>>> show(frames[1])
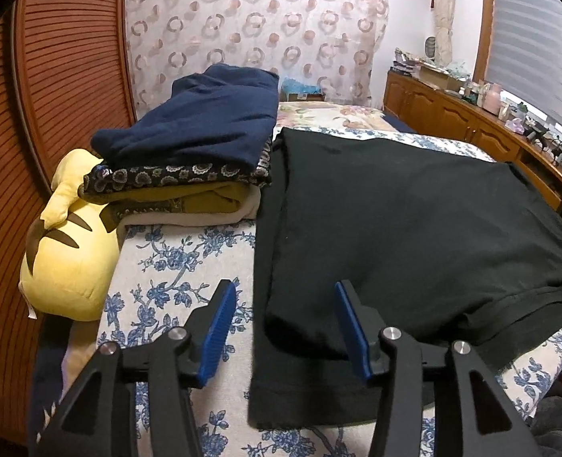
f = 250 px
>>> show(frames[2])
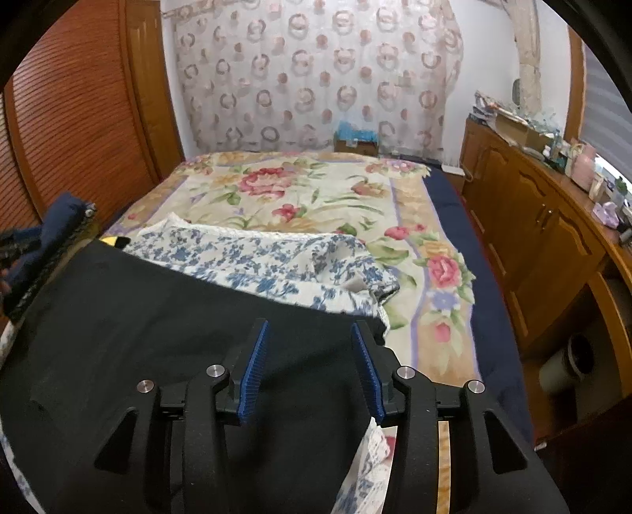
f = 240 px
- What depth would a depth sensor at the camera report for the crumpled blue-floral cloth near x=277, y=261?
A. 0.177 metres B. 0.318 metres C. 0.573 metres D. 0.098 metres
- C. 0.573 metres
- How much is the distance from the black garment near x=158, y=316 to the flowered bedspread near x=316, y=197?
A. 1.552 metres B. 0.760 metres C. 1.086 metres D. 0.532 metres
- B. 0.760 metres
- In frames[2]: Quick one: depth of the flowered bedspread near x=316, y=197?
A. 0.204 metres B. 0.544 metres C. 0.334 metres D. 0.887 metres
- D. 0.887 metres
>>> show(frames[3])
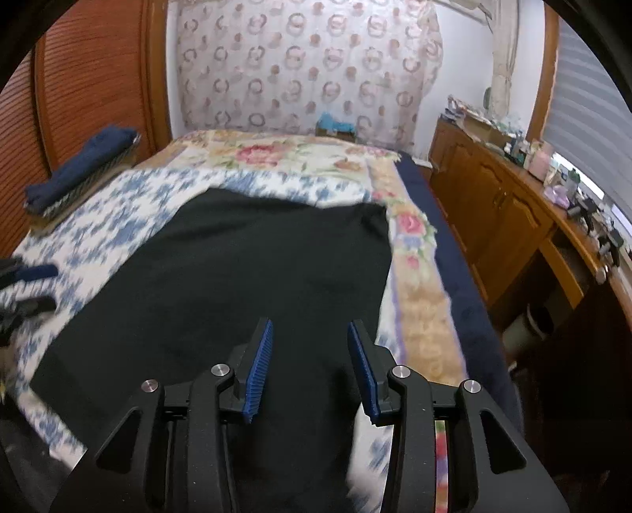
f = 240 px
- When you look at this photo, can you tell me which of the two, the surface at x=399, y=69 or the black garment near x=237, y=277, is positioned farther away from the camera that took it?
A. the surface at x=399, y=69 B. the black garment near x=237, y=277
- A. the surface at x=399, y=69
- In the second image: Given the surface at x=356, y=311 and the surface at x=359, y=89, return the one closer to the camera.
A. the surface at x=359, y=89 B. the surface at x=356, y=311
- B. the surface at x=356, y=311
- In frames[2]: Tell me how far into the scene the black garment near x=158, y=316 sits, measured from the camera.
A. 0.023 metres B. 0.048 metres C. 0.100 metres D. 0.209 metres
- D. 0.209 metres
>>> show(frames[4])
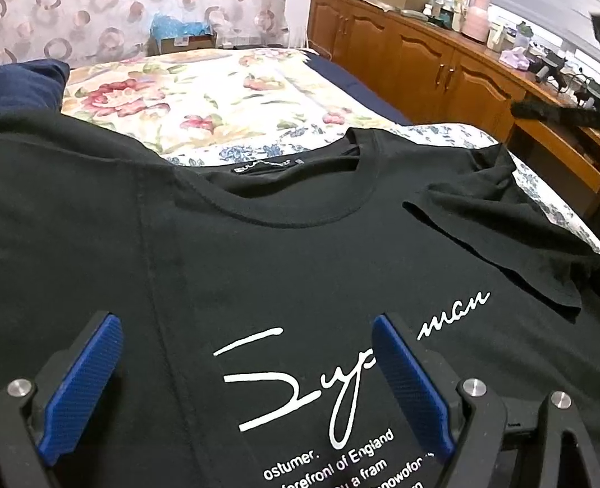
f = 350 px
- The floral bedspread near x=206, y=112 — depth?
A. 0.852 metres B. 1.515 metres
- A. 0.852 metres
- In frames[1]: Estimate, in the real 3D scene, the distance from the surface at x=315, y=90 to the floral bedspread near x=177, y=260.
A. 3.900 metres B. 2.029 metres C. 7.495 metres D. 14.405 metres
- B. 2.029 metres
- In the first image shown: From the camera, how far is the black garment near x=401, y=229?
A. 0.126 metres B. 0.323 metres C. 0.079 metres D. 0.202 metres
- D. 0.202 metres
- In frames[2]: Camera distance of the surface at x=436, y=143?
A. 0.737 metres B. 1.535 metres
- B. 1.535 metres
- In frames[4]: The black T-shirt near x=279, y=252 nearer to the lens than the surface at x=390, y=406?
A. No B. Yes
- A. No
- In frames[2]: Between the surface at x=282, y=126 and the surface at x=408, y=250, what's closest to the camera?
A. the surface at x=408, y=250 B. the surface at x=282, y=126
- A. the surface at x=408, y=250
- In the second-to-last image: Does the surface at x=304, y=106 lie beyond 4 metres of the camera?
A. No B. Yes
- A. No
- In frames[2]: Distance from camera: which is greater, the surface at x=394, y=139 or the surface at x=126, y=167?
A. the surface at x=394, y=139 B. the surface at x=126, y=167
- A. the surface at x=394, y=139
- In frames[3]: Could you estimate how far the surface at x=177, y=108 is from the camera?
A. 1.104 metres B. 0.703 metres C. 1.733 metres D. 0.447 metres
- C. 1.733 metres
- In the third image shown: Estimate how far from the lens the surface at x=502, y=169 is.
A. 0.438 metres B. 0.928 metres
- B. 0.928 metres
